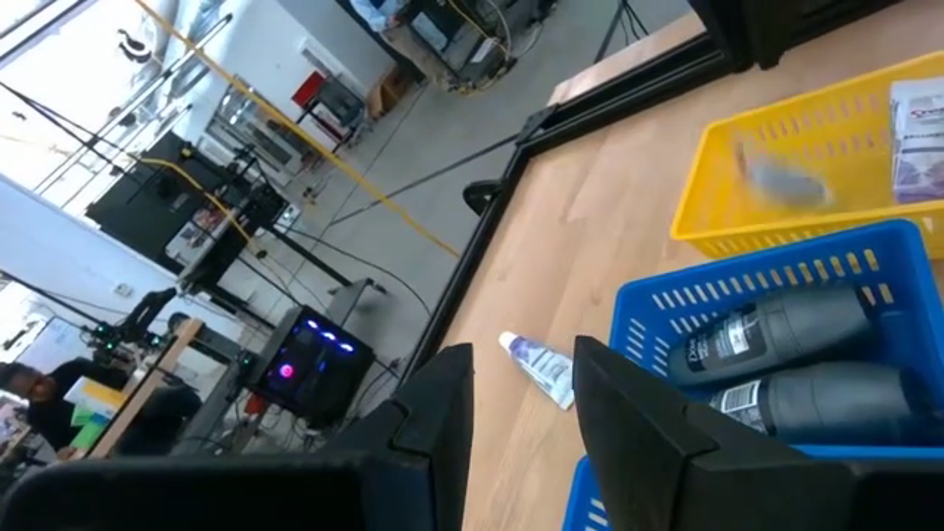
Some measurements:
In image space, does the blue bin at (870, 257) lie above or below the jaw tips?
The blue bin at (870, 257) appears above the jaw tips in the picture.
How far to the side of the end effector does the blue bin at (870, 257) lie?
Roughly 18.3 centimetres to the right.
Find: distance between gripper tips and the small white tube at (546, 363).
That's about 28.7 centimetres.
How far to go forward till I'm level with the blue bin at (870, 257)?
Looks like 12.4 centimetres.
